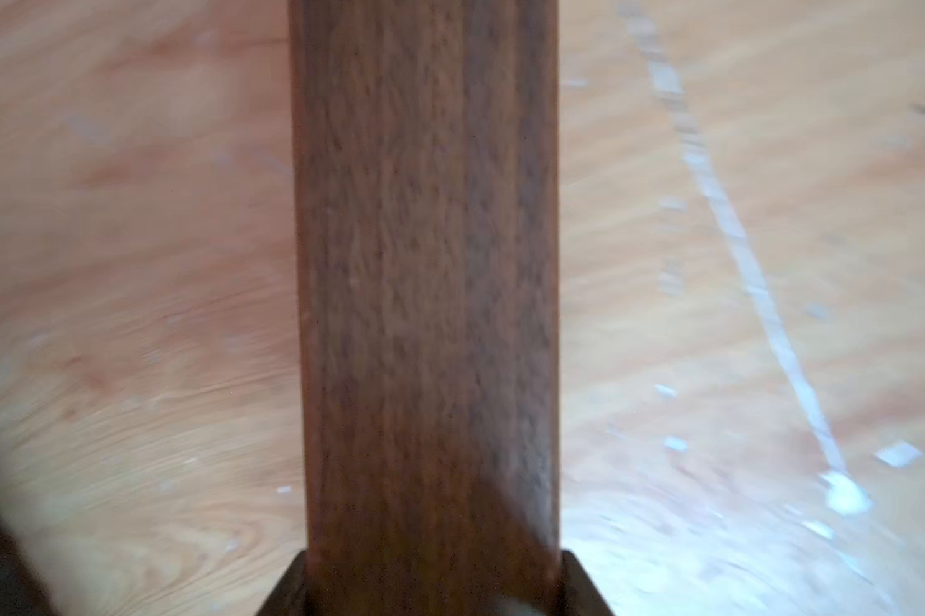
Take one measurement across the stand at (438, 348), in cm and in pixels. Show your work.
Real span: about 4.7 cm
Endpoints: (301, 350), (558, 348)
Span in the image = sqrt((558 - 301)^2 + (350 - 348)^2) = 257 px
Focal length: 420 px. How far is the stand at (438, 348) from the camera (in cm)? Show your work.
Distance = focal length * real span / span in the image = 420 * 4.7 / 257 = 7.7 cm
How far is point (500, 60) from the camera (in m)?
0.074
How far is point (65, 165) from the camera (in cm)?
17.7
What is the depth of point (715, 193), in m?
0.145
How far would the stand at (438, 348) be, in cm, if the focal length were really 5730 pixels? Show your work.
Distance = focal length * real span / span in the image = 5730 * 4.7 / 257 = 104.8 cm
